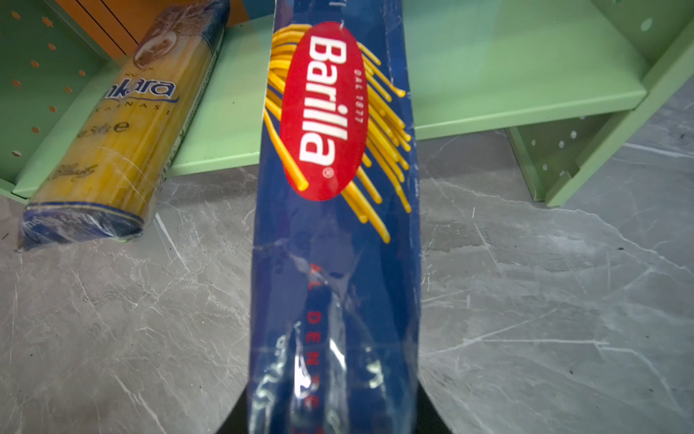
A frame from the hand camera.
(1) What is the true 3D distance from the spot at pixel (516,272) to the spot at pixel (463,419), in cm? Digits only.
Solution: 11.9
(2) How far do you reckon the spot at pixel (485,186) is from the spot at pixel (223,104), in cm? Digits only.
Solution: 26.7
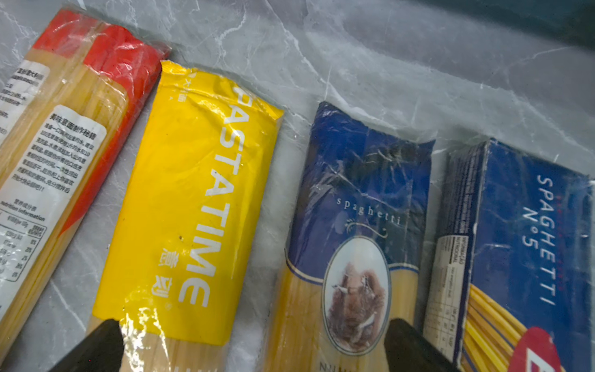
(3) What is the true 3D distance from the dark blue Barilla pack at (535,245) to the spot at pixel (35,188), in cm? Digits only.
Solution: 27.4
(4) How far do you reckon the spot at pixel (566,148) is from the spot at pixel (512,284), in cm? Digits only.
Solution: 13.8
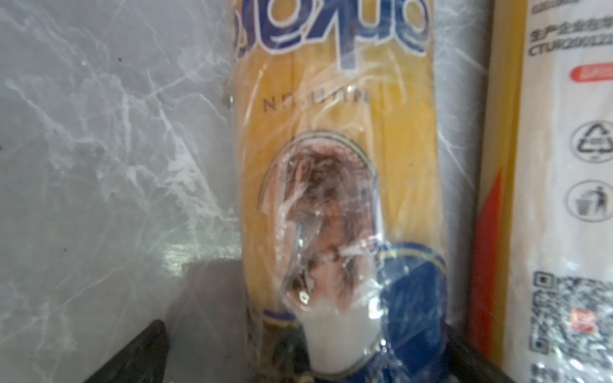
(5) What is the true 3D distance from the ankara bag at (333,118) to the spot at pixel (147,298), in cm? Digits only.
Solution: 9.1
(6) How far do you reckon the spot at pixel (526,193) is from the spot at pixel (332,228), in cm? Digits only.
Solution: 6.4
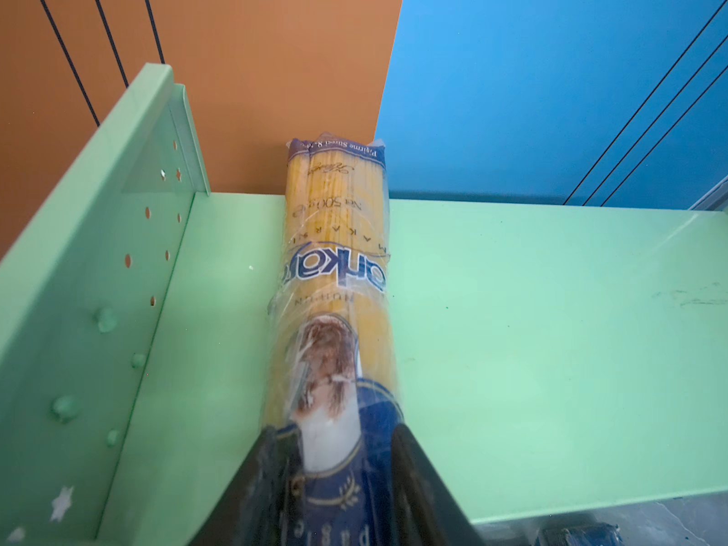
(7) What is the true 3D distance from the blue-and-yellow spaghetti bag at (337,245) to the spot at pixel (501,258), in cm? Digits only.
Solution: 13.2
(8) How far do you reckon the spot at pixel (305,372) is from the spot at pixel (209,469), in cm? Digits only.
Solution: 5.6
